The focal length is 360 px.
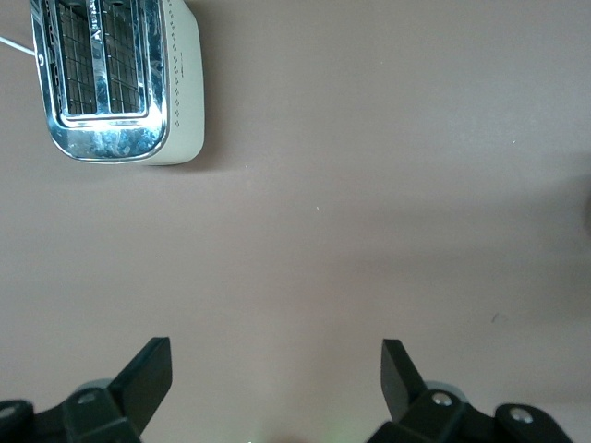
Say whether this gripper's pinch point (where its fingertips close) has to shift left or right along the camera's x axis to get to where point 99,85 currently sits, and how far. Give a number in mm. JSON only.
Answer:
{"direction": "left", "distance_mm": 231}

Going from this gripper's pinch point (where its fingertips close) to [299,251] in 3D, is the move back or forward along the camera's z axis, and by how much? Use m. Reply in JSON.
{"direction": "forward", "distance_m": 0.460}

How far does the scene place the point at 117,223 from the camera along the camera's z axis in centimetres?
62.5

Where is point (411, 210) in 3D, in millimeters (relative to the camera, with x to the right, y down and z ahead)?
(192, -25, 609)

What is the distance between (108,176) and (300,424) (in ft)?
1.87

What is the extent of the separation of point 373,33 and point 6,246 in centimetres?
73.4

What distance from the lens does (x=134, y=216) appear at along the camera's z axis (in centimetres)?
62.2

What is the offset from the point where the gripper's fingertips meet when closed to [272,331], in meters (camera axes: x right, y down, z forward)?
(-0.036, 0.130, 0.483)

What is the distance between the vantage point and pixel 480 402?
658 millimetres

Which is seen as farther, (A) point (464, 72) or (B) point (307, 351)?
(B) point (307, 351)

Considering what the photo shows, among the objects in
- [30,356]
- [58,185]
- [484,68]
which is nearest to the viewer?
[484,68]

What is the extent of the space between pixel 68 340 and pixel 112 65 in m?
0.51

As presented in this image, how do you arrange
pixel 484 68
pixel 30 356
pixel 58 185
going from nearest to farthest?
pixel 484 68
pixel 58 185
pixel 30 356

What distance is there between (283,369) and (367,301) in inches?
7.95

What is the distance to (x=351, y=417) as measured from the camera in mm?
669

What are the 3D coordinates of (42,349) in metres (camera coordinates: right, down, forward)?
(-0.478, 0.232, 0.664)

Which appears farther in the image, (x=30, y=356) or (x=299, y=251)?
(x=30, y=356)

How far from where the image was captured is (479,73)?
573 mm

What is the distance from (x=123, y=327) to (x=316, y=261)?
37.5 cm

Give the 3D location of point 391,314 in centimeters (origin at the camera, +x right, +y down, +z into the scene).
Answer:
(16.7, 15.8, 63.7)

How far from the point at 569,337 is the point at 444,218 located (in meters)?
0.32

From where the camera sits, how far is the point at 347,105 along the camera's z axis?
0.59 metres

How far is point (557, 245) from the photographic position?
0.61 m

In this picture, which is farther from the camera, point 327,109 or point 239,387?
point 239,387

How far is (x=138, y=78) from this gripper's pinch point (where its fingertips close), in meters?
0.39

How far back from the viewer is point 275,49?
57.5cm

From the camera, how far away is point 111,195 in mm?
618
